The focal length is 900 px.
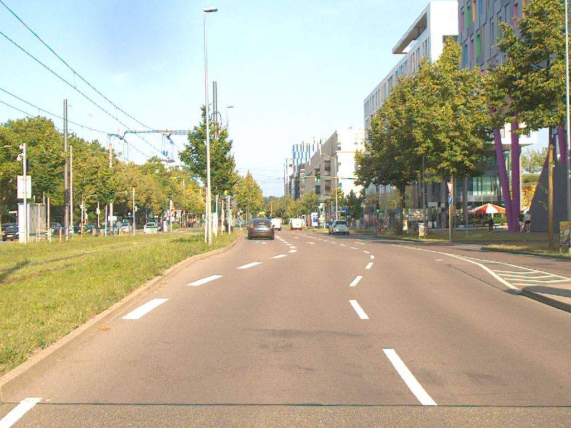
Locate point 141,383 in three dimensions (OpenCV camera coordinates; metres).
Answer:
(-1.30, 1.45, 8.11)

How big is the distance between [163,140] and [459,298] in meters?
47.1

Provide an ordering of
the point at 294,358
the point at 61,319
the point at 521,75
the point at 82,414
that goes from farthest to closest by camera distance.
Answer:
the point at 521,75
the point at 61,319
the point at 294,358
the point at 82,414

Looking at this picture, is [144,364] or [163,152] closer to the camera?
[144,364]

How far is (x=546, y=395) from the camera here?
7657 millimetres

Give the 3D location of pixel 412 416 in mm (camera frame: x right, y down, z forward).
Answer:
(965, 1459, 6834)

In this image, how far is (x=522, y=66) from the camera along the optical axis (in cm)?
3887

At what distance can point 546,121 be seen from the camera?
38.3 metres

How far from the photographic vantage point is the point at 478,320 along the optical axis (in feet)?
42.4

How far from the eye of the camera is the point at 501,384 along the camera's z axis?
318 inches

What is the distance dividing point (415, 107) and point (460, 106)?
9.59ft

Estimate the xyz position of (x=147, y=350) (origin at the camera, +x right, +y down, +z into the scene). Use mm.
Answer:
(-1523, 1444, 9969)

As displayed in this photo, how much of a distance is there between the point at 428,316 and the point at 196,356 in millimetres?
4903

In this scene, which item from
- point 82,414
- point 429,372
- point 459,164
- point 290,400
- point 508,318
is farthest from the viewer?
point 459,164

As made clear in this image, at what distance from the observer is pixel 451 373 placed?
28.3ft

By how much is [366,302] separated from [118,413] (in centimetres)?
897

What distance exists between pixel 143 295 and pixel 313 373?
7884mm

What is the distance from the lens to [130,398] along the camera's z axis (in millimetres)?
7382

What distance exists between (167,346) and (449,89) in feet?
162

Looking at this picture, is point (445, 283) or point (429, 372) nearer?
point (429, 372)

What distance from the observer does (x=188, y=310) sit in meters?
14.2

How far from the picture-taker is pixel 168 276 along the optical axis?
67.5 ft

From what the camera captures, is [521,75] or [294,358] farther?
[521,75]
